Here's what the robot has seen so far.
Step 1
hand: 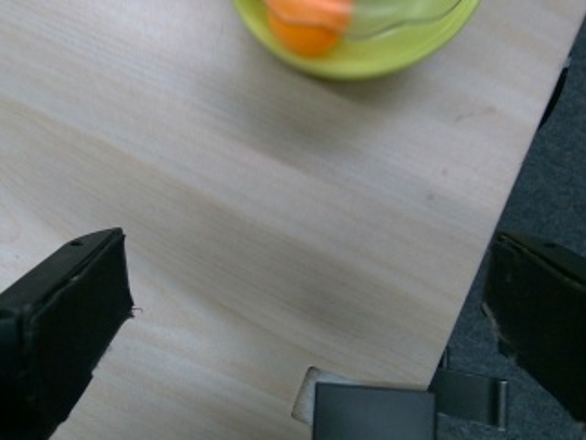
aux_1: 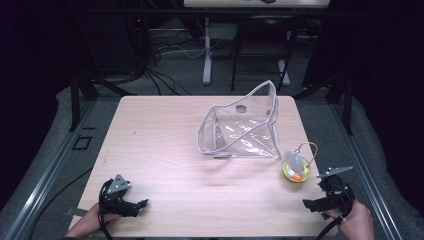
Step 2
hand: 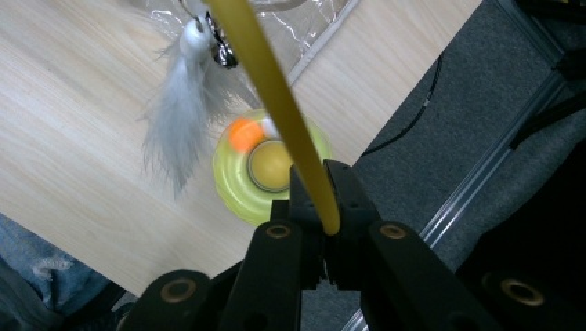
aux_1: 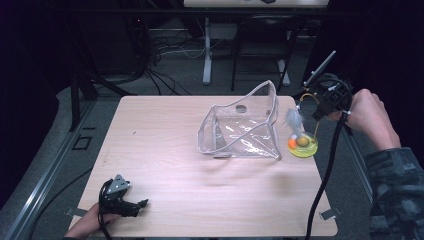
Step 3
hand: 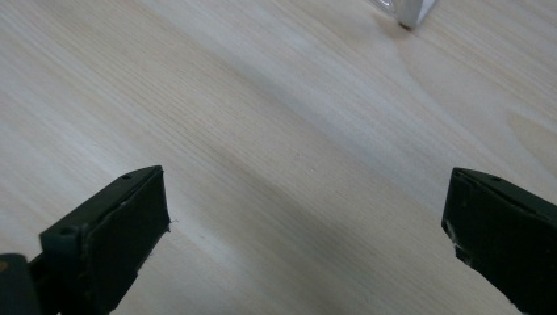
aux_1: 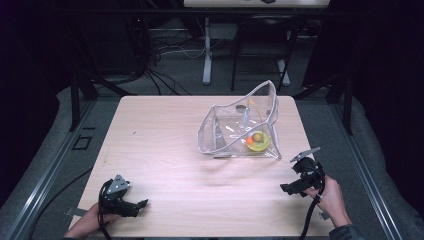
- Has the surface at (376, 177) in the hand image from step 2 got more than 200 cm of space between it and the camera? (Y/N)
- N
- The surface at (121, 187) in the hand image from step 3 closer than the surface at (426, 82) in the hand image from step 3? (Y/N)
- Y
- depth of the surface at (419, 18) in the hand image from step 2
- 38.4 cm
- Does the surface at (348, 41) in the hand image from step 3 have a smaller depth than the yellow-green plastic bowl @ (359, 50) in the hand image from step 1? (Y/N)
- N
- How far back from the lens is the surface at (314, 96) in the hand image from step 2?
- 36.9 cm
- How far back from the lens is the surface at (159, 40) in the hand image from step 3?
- 15.6 cm
